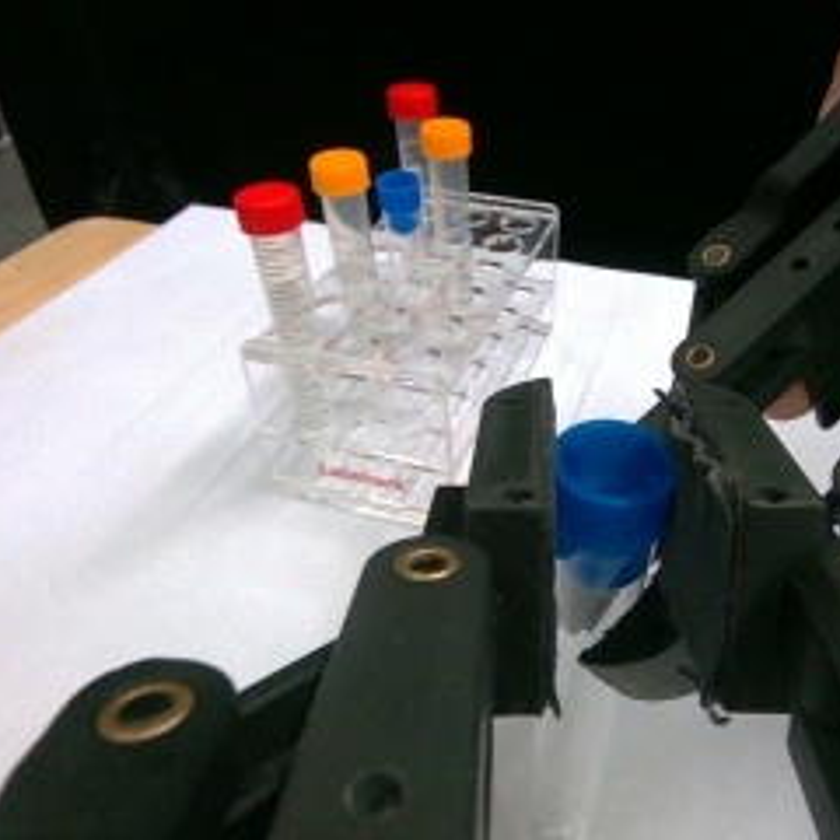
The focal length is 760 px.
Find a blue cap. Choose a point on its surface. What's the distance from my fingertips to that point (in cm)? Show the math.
Where the fingertips would meet: at (608, 465), depth ≈ 11.2 cm
Blue cap: at (614, 470), depth ≈ 9.8 cm
Ahead = object depth − fingertip depth = 9.8 − 11.2 = -1.4 cm
Right of the fingertips ≈ -0.1 cm
Down from the fingertips ≈ 0.0 cm
Straight-line distance = √(ahead² + right² + down²) = √((-1.4)² + (-0.1)² + 0.0²) = 1.4 cm
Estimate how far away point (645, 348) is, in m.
0.41
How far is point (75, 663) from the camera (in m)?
0.25
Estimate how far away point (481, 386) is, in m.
0.37
